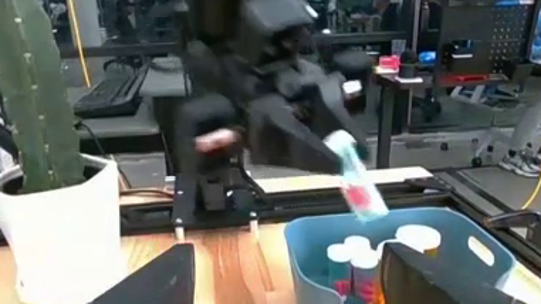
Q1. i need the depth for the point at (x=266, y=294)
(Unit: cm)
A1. 51.6

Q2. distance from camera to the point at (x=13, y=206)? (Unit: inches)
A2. 17.7

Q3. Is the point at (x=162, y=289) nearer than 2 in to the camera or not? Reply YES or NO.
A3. NO.

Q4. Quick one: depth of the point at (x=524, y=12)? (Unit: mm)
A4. 2260

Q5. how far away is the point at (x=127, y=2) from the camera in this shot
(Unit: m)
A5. 3.530

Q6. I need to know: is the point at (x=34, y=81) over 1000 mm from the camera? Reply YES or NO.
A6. NO.

